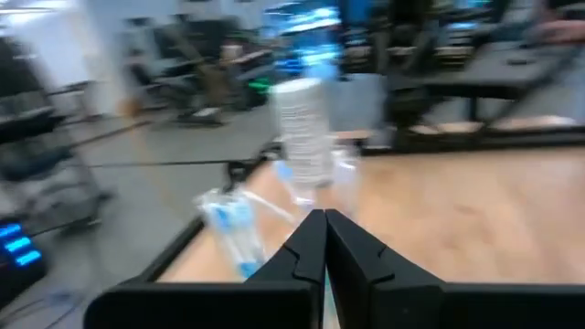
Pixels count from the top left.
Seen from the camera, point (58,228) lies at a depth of 248.0 cm.
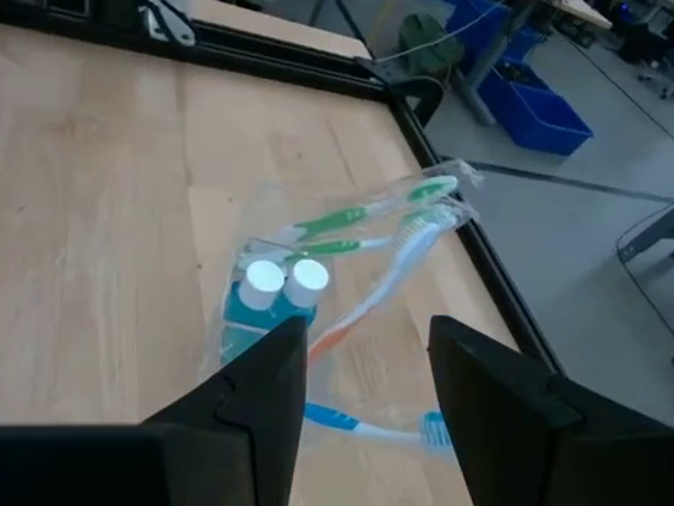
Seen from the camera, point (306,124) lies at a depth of 54.8 cm.
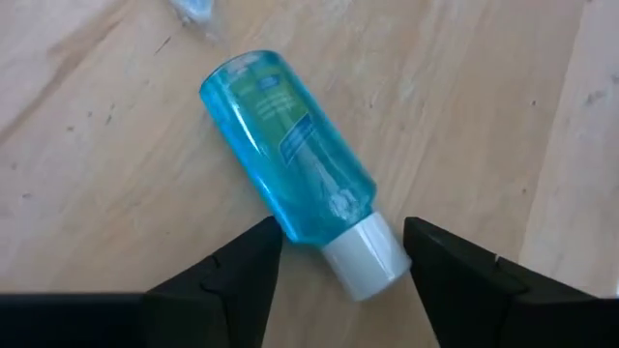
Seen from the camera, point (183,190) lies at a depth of 11.4 cm.
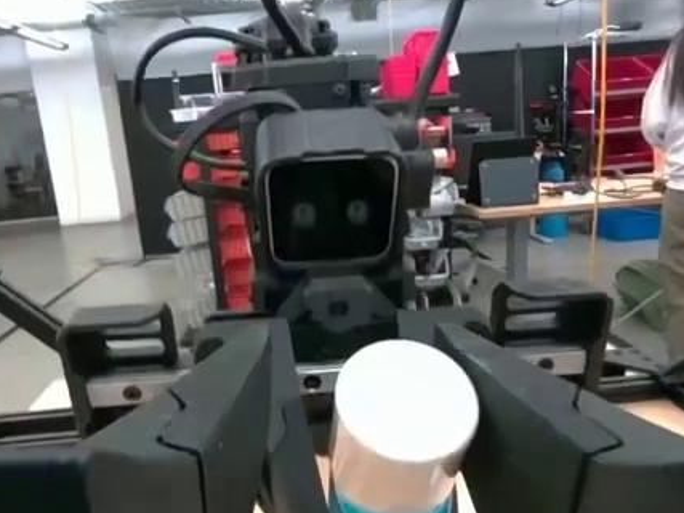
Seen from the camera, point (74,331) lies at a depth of 16.1 cm.
